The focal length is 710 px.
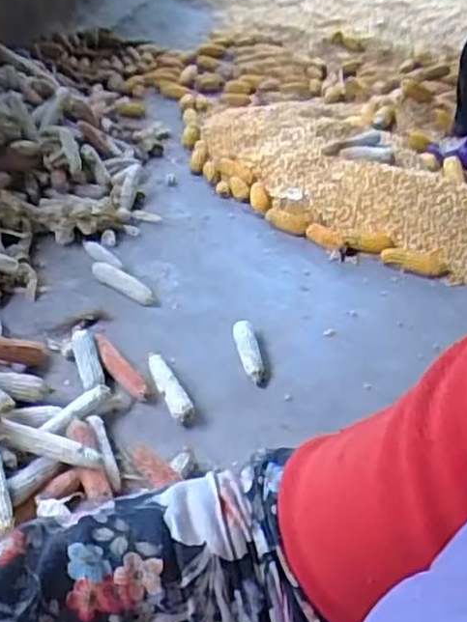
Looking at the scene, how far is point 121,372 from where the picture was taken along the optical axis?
1.363 meters

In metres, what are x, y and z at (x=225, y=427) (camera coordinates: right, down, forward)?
(-0.015, 0.217, 1.309)

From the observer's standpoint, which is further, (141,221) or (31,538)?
(141,221)

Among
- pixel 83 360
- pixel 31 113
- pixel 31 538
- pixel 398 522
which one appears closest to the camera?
pixel 398 522

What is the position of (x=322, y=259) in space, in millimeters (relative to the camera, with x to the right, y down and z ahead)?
(235, -135, 1955)

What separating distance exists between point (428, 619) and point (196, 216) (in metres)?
1.944

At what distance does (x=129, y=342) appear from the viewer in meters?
1.471

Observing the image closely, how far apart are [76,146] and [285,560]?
6.797ft

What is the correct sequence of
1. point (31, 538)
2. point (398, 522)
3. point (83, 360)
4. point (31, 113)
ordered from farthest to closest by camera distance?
point (31, 113), point (83, 360), point (31, 538), point (398, 522)

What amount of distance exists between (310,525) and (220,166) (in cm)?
220.4

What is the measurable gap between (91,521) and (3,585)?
0.060m

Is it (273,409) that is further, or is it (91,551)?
(273,409)

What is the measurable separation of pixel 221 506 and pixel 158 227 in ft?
5.666

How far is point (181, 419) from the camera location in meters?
1.269

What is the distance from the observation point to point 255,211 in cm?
216.7

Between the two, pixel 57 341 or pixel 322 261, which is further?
pixel 322 261

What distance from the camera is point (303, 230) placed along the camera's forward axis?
6.724 ft

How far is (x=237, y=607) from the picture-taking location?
315mm

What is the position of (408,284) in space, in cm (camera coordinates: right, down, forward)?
(44.3, -6.3, 187.6)

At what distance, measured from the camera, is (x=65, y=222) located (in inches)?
74.53

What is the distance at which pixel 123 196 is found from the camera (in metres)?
2.100

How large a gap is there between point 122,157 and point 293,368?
47.79 inches

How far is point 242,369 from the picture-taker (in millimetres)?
1457
